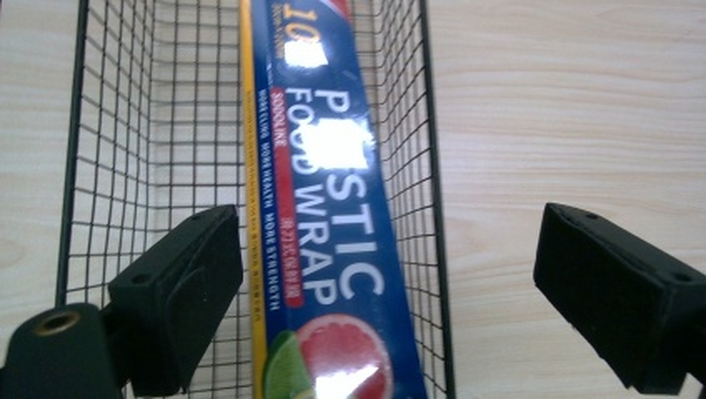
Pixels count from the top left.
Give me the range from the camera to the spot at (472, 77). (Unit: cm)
Roughly 25.6 cm from the viewpoint.

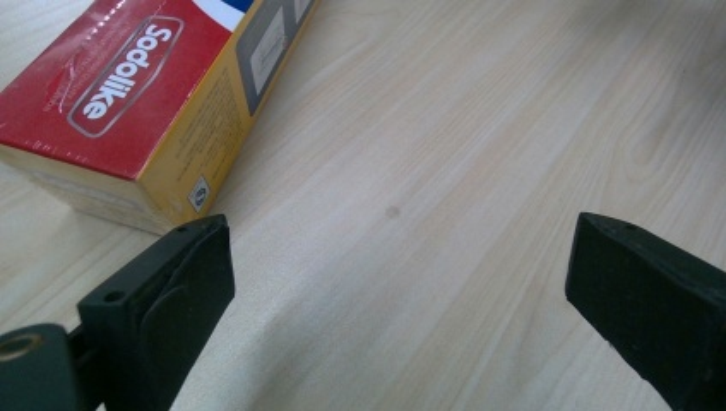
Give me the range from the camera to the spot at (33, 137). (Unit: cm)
Roughly 10.3 cm from the viewpoint.

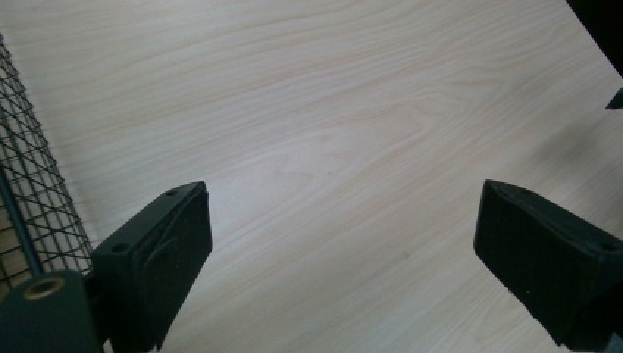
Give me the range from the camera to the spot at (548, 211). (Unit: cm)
Roughly 7.4 cm from the viewpoint.

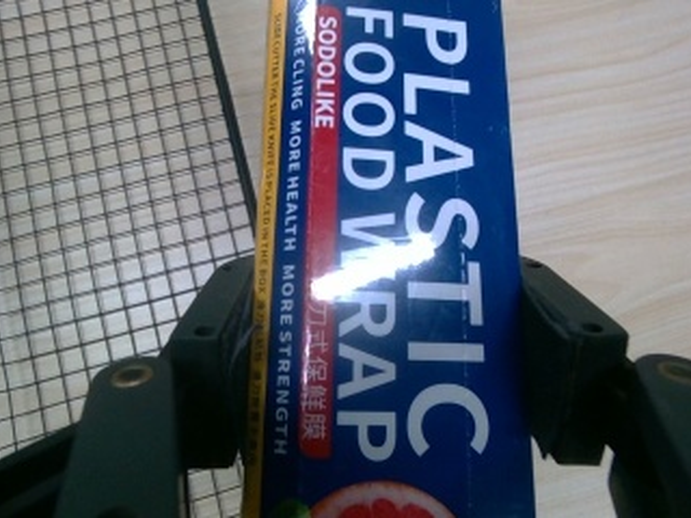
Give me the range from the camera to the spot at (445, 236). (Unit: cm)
Roughly 8.9 cm from the viewpoint.

